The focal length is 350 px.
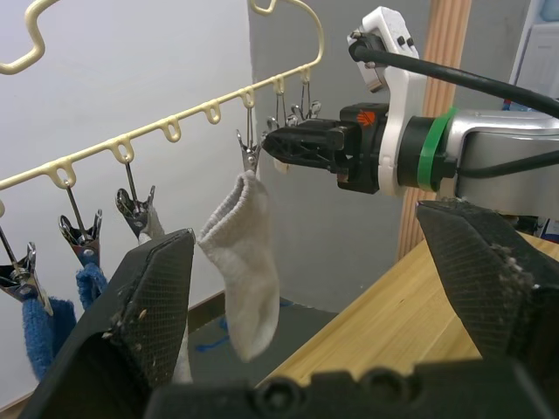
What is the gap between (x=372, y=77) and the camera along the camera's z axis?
0.676 feet

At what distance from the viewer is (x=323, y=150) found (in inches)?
8.31

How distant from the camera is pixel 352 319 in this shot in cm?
39.5

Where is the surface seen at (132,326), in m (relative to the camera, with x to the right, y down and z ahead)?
(-0.028, 0.022, 0.064)

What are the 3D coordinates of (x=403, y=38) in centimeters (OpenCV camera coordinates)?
(7.1, -9.8, 19.8)

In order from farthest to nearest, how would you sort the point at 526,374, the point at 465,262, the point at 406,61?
the point at 406,61, the point at 465,262, the point at 526,374

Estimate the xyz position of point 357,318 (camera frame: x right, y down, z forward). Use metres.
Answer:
(0.088, 0.125, 0.396)

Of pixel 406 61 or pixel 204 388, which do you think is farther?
pixel 406 61

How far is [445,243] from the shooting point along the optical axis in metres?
0.090

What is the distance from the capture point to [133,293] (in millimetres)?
68

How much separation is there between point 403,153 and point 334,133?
0.134 feet

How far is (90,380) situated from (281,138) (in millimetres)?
188

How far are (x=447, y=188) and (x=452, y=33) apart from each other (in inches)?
11.48

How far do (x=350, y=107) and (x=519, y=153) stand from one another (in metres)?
0.095

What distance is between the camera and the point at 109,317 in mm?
63

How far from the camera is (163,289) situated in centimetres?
7.9

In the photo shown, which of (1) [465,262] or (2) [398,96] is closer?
(1) [465,262]

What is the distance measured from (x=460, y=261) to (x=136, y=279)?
7.3 centimetres

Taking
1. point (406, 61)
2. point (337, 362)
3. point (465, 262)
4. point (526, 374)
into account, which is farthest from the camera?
point (337, 362)

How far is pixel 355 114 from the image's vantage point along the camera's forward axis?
0.211m

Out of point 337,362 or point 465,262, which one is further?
point 337,362

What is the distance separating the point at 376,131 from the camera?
20.5 centimetres
